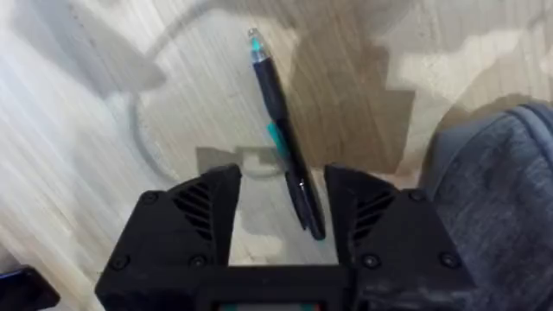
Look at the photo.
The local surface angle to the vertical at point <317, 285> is 1°.
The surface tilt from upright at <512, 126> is 13°.
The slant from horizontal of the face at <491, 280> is 70°.
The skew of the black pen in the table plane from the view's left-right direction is 72°.
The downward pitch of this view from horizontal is 62°.
